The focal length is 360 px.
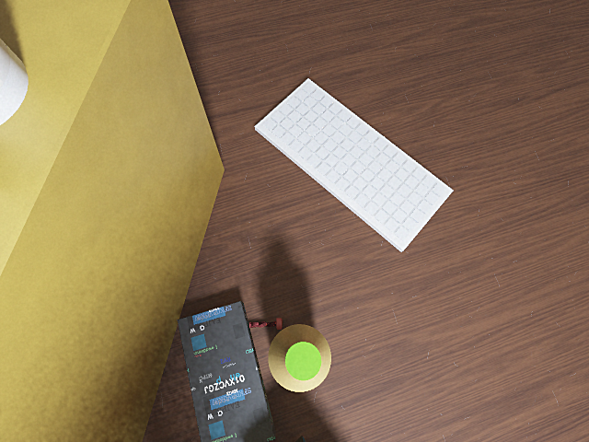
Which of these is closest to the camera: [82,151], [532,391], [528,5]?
[82,151]

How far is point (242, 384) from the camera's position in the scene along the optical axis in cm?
43.3

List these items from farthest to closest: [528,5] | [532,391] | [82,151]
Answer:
[528,5] → [532,391] → [82,151]

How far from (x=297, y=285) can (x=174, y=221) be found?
202 mm

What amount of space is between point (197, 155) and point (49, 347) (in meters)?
0.256

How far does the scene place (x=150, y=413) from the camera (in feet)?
1.485

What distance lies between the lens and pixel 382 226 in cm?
52.7

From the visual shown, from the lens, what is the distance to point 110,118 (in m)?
0.238

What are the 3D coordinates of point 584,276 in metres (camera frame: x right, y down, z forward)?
(0.431, 0.083, 0.530)

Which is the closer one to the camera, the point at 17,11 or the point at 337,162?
the point at 17,11

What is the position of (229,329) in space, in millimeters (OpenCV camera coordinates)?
(-82, 137, 452)

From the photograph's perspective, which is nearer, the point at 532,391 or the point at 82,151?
the point at 82,151

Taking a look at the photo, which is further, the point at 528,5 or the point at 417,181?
the point at 528,5

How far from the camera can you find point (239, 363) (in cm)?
44.1

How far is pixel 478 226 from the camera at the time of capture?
21.59 inches

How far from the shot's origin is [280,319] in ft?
1.579

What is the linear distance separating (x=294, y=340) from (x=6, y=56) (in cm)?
28.7

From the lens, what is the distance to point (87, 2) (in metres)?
0.230

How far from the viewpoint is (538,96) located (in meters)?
0.628

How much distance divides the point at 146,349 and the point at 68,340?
6.34 inches

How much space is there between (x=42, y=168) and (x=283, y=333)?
0.245 metres

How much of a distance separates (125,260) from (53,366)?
92mm

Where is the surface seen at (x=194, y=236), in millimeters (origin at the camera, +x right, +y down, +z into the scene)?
(-134, 20, 479)
